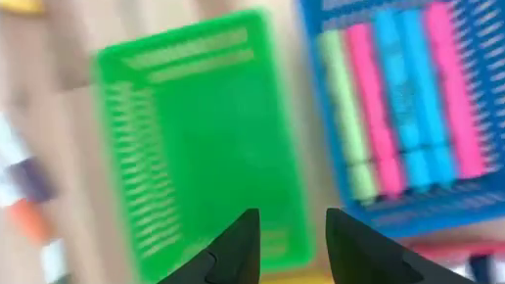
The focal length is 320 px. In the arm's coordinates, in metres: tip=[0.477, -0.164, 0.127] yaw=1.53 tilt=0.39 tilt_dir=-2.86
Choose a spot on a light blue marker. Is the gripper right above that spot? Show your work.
Light blue marker: at (430, 107)
Spot straight below the gripper: (298, 189)
Gap right in the picture ≈ 0.087 m
Gap up in the picture ≈ 0.057 m
Picture right, in the arm's axes = (cos(yaw), sin(yaw)) = (cos(1.53), sin(1.53)) = (0.041, 0.999)
Picture up, in the arm's axes = (-sin(yaw), cos(yaw)) = (-0.999, 0.041)
Move = gap right × picture right + gap up × picture up = 0.087 × (0.041, 0.999) + 0.057 × (-0.999, 0.041) = (-0.053, 0.089) m
Goal = tip + move = (0.477, -0.164) + (-0.053, 0.089) = (0.424, -0.075) m
Distance to move = √((-0.053)² + 0.089²) = 0.104 m
Lined up (within 0.02 m)? 0.104 ≥ 0.02, so no
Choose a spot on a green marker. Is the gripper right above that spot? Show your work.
Green marker: at (355, 144)
Spot straight below the gripper: (298, 189)
Gap right in the picture ≈ 0.039 m
Gap up in the picture ≈ 0.033 m
Picture right, in the arm's axes = (cos(yaw), sin(yaw)) = (cos(1.53), sin(1.53)) = (0.041, 0.999)
Picture up, in the arm's axes = (-sin(yaw), cos(yaw)) = (-0.999, 0.041)
Move = gap right × picture right + gap up × picture up = 0.039 × (0.041, 0.999) + 0.033 × (-0.999, 0.041) = (-0.031, 0.040) m
Goal = tip + move = (0.477, -0.164) + (-0.031, 0.040) = (0.446, -0.124) m
Distance to move = √((-0.031)² + 0.040²) = 0.051 m
Lined up (within 0.02 m)? 0.051 ≥ 0.02, so no
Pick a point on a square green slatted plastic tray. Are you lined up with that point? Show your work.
Square green slatted plastic tray: at (195, 124)
Spot straight below the gripper: (298, 189)
Gap right in the picture ≈ -0.079 m
Gap up in the picture ≈ 0.050 m
Picture right, in the arm's axes = (cos(yaw), sin(yaw)) = (cos(1.53), sin(1.53)) = (0.041, 0.999)
Picture up, in the arm's axes = (-sin(yaw), cos(yaw)) = (-0.999, 0.041)
Move = gap right × picture right + gap up × picture up = -0.079 × (0.041, 0.999) + 0.050 × (-0.999, 0.041) = (-0.053, -0.077) m
Goal = tip + move = (0.477, -0.164) + (-0.053, -0.077) = (0.424, -0.241) m
Distance to move = √((-0.053)² + (-0.077)²) = 0.093 m
Lined up (within 0.02 m)? 0.093 ≥ 0.02, so no
